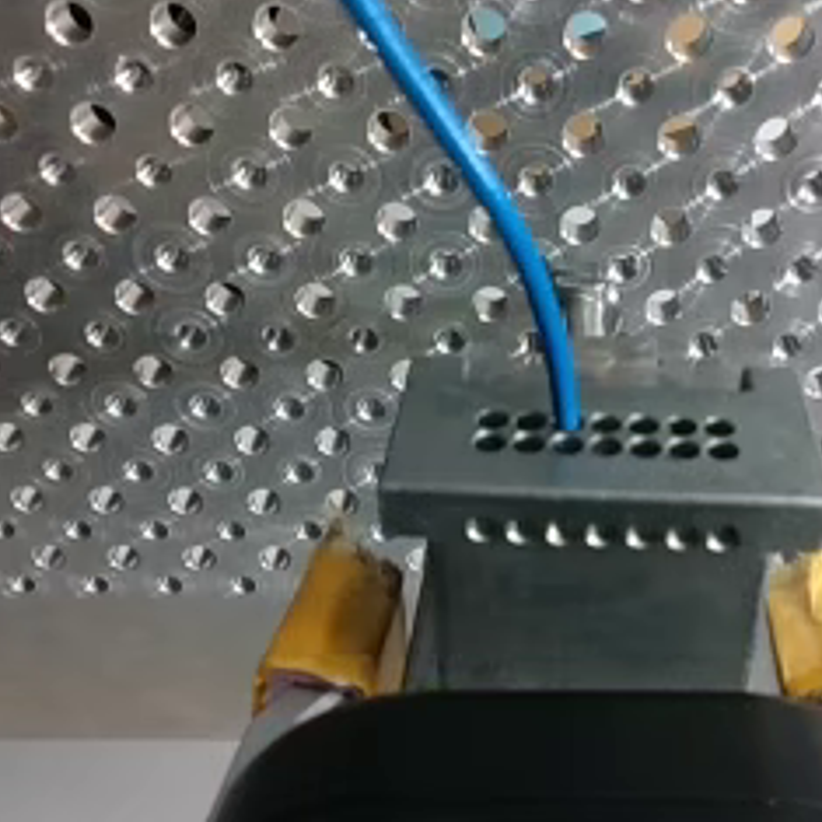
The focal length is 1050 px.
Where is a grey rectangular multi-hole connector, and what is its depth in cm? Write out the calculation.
Position in the image: (687, 470)
Opposite edges: (390, 451), (820, 462)
Size in the image = sqrt((820 - 390)**2 + (462 - 451)**2) = 430 px
Real size ~ 5.1 cm
Distance from the camera = focal length * real size / size in the image = 1050 * 5.1 / 430 = 12.5 cm
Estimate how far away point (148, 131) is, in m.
0.220
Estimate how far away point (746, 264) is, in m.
0.239
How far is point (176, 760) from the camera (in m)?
0.353
